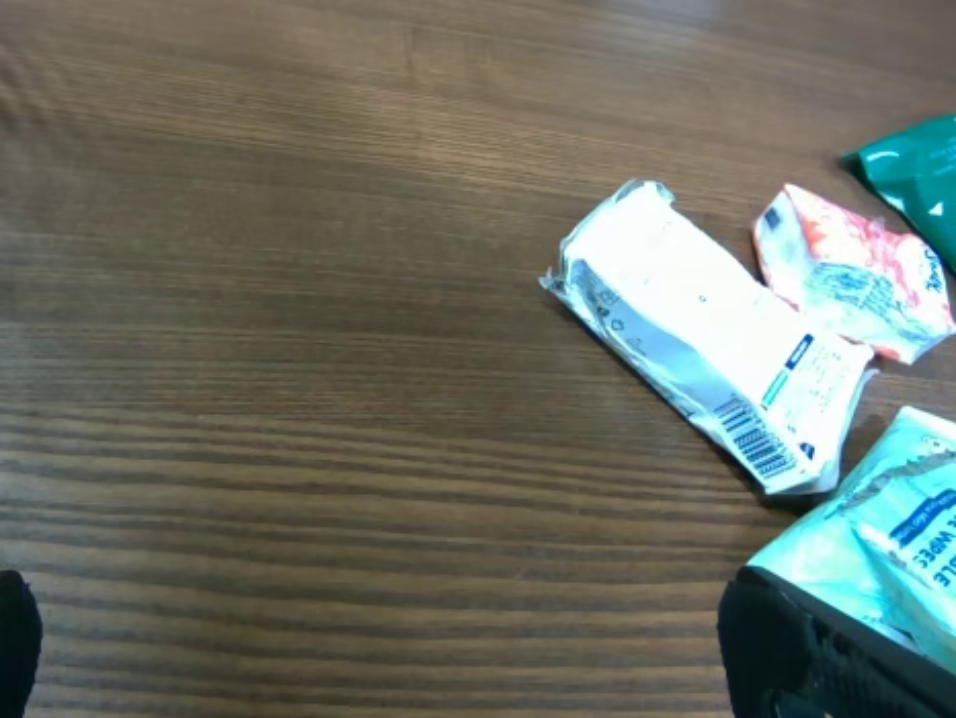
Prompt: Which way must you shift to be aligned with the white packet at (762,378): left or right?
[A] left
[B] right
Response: [B]

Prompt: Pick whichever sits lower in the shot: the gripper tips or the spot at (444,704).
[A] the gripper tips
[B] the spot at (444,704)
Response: [B]

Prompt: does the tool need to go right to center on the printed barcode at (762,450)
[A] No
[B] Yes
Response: [B]

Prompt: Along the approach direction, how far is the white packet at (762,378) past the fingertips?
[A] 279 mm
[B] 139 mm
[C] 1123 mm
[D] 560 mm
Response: [B]

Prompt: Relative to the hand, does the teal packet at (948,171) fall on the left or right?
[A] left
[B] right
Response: [B]

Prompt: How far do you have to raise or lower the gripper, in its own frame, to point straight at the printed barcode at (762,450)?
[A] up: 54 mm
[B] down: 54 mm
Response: [B]

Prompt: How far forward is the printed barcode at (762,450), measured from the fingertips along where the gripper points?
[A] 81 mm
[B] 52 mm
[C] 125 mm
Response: [C]

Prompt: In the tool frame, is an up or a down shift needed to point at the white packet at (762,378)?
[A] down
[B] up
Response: [A]

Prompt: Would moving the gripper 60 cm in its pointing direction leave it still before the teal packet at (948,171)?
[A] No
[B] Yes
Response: [A]

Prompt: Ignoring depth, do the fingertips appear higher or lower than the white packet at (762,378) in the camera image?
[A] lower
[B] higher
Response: [A]

